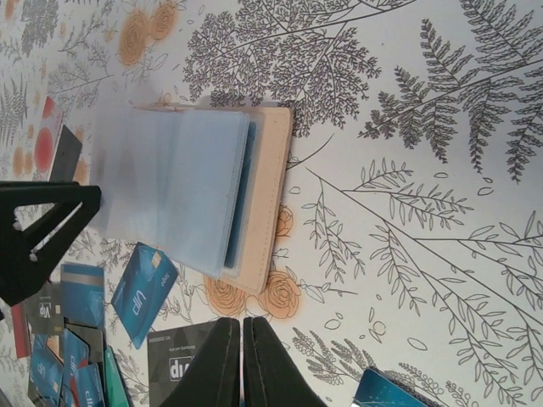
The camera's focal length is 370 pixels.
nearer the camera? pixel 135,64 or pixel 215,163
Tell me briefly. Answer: Pixel 215,163 is closer.
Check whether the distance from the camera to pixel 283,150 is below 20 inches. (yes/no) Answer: Yes
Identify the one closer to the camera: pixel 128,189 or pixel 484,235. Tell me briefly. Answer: Pixel 484,235 is closer to the camera.
